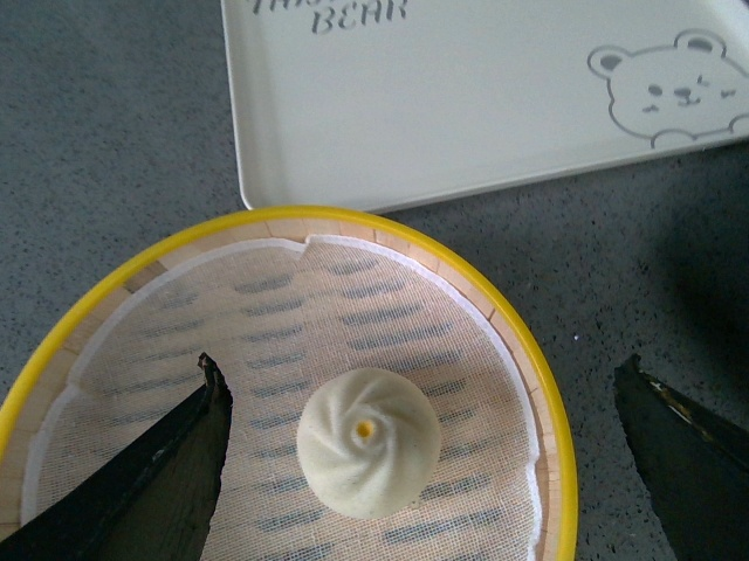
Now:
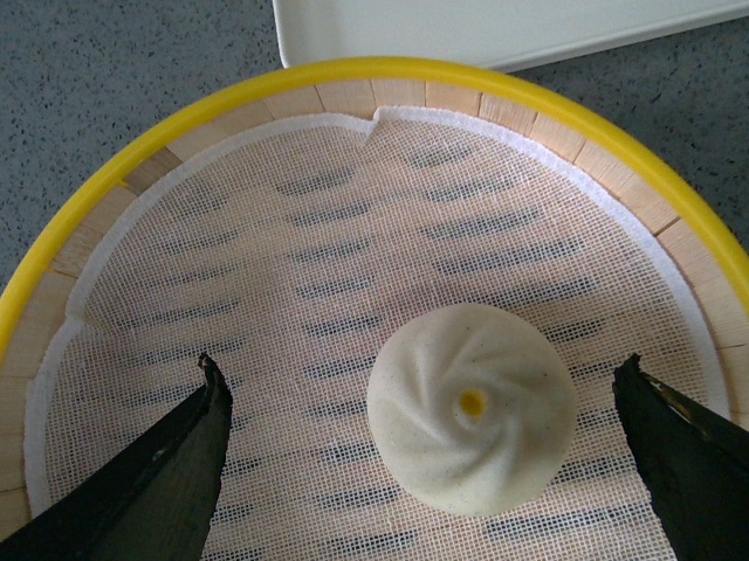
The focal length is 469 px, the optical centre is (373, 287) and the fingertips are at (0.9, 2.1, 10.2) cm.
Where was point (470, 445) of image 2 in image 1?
[363, 458]
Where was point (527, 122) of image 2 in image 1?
[405, 247]
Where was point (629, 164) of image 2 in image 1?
[463, 275]
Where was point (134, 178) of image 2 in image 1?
[131, 281]
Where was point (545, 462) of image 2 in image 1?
[417, 471]
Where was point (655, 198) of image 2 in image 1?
[481, 296]
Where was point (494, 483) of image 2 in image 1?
[380, 486]
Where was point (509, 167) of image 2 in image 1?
[399, 275]
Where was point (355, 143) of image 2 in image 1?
[293, 257]
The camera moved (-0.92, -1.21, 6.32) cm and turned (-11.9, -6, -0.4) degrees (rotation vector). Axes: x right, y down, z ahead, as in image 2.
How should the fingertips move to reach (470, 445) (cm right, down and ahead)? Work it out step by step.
Same point in image 1: (363, 458)
Lens distortion: small
With the camera's turn undone = (363, 458) rotated by (11.9, 6, 0.4) degrees = (411, 354)
Parallax in y = 354 - 445 = -91 px
Pixels from centre = 354 - 287 = 67 px
Depth = (focal length * move down - pixels from centre * move ahead) / parallax = (469 * (-1.21) - 67 * 6.32) / (-91) = (-567.49 - 423.44) / (-91) = -990.93 / (-91) = 10.9 cm
Right of the camera = (x - centre x) * depth / focal length = (470 - 373) * 10.9 / 469 = 2.3 cm
Down from the camera = (y - centre y) * depth / focal length = (445 - 287) * 10.9 / 469 = 3.7 cm
Offset = (right, down, depth) - fingertips = (2.3, 3.7, 10.9) - (0.9, 2.1, 10.2) = (1.4, 1.6, 0.7) cm
Would the fingertips close on that exact spot? maybe
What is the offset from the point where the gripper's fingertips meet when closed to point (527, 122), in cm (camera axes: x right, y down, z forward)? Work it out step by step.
Same point in image 1: (405, 247)
Lens distortion: small
With the camera's turn undone = (405, 247) rotated by (11.9, 6, 0.4) degrees = (458, 145)
Parallax in x = 458 - 527 = -69 px
Pixels from centre = 458 - 373 = 85 px
Depth = (focal length * move right - pixels from centre * move ahead) / parallax = (469 * (-0.92) - 85 * 6.32) / (-69) = (-431.48 - 537.2) / (-69) = -968.68 / (-69) = 14.0 cm
Right of the camera = (x - centre x) * depth / focal length = (527 - 373) * 14.0 / 469 = 4.6 cm
Down from the camera = (y - centre y) * depth / focal length = (122 - 287) * 14.0 / 469 = -4.9 cm
Offset = (right, down, depth) - fingertips = (4.6, -4.9, 14.0) - (0.9, 2.1, 10.2) = (3.7, -7.0, 3.8) cm
Would the fingertips close on that exact spot? no
